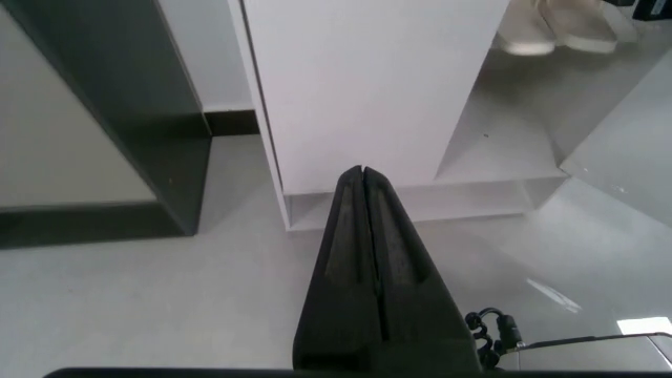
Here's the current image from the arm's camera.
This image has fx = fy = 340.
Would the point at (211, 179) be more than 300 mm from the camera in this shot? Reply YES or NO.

YES

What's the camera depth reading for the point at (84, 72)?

about 366 mm

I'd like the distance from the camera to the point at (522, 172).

about 581 mm

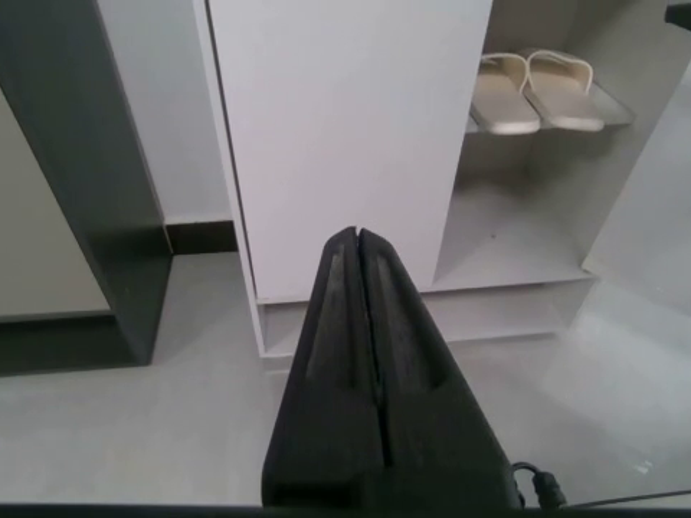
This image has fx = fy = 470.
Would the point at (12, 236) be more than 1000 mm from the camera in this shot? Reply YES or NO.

NO

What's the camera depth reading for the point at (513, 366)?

about 757 mm

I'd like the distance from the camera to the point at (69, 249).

about 542 mm

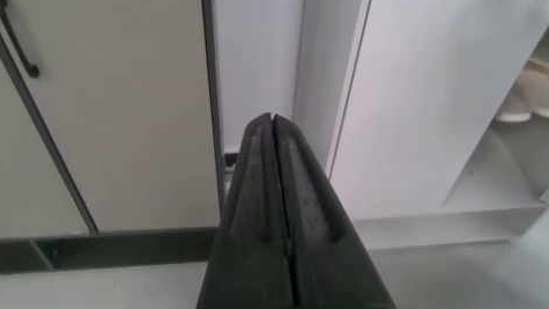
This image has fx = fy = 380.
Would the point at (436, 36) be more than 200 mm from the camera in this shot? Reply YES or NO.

YES

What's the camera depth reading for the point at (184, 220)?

about 720 mm

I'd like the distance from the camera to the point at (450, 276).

about 875 mm

